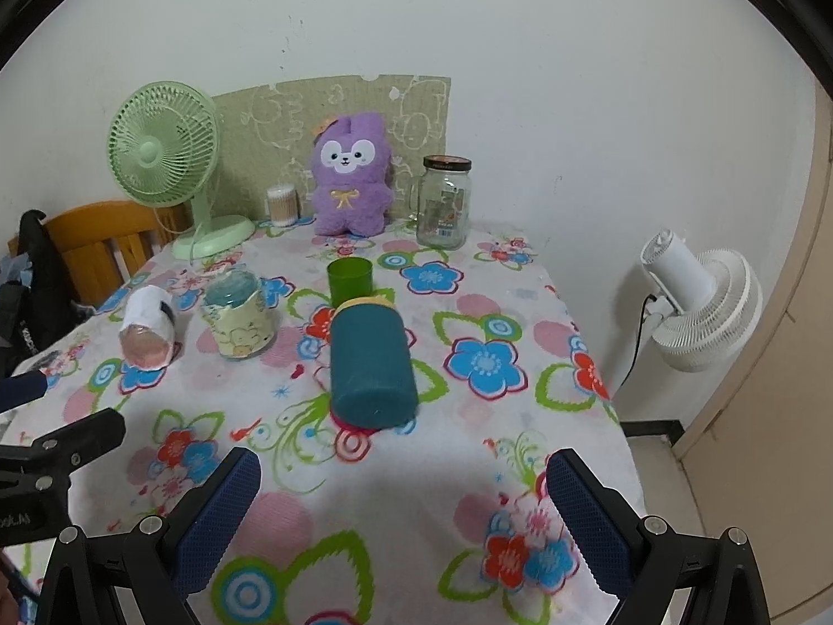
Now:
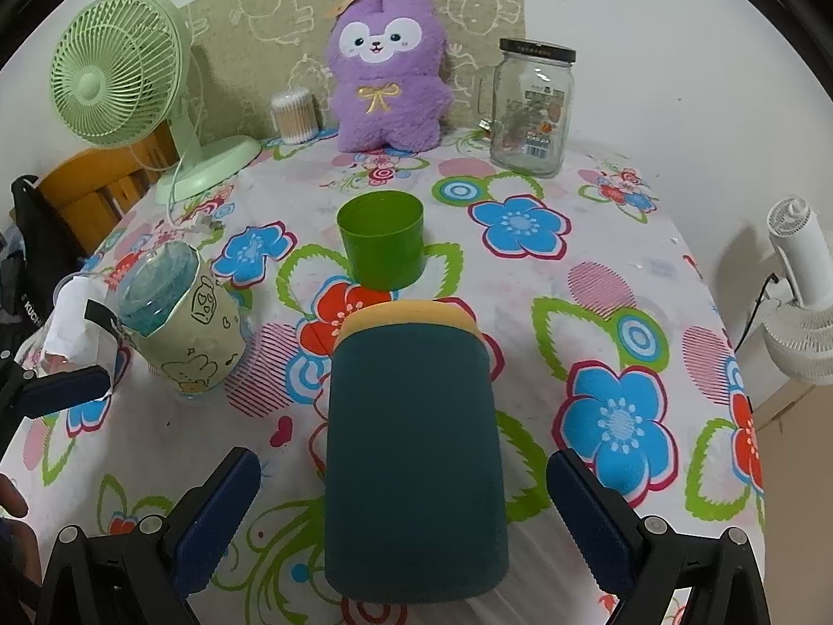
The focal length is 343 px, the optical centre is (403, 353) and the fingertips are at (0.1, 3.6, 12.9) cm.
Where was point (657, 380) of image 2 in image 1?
[511, 345]
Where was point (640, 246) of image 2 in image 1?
[513, 283]
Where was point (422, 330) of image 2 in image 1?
[374, 305]
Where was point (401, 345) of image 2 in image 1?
[365, 310]
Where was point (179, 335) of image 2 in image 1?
[247, 313]
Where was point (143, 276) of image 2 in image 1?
[222, 284]
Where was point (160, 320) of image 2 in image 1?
[237, 304]
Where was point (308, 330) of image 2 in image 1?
[309, 328]
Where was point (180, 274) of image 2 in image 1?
[250, 283]
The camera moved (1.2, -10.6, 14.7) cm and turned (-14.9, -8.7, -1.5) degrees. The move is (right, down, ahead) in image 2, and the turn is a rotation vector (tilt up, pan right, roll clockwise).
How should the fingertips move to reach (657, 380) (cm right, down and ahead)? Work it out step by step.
Match in image 1: (511, 345)
Lens distortion: significant, but it mostly cancels in the depth
With the camera's turn undone = (511, 345) rotated by (14.9, 8.7, 1.5) degrees = (579, 253)
Parallax in y = 253 - 380 = -127 px
Pixels from centre = 253 - 353 = -100 px
Depth = (focal length * move down - pixels from centre * move ahead) / parallax = (343 * (-10.6) - (-100) * 14.7) / (-127) = (-3635.8 - (-1470)) / (-127) = -2165.8 / (-127) = 17.1 cm
Right of the camera ~ 15.9 cm
Down from the camera ~ 1.7 cm
From the fingertips = (right, down, depth) - fingertips = (15.9, 1.7, 17.1) - (0.1, 3.6, 12.9) = (15.8, -1.9, 4.2) cm
Between the fingers? no
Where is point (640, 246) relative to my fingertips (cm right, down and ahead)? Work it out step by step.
Match in image 1: (513, 283)
Lens distortion: too large to triangulate
Depth ~ 22.9 cm
Right of the camera ~ 20.1 cm
Down from the camera ~ -9.0 cm
From the fingertips = (right, down, depth) - fingertips = (20.1, -9.0, 22.9) - (0.1, 3.6, 12.9) = (20.0, -12.6, 10.0) cm
Between the fingers? no
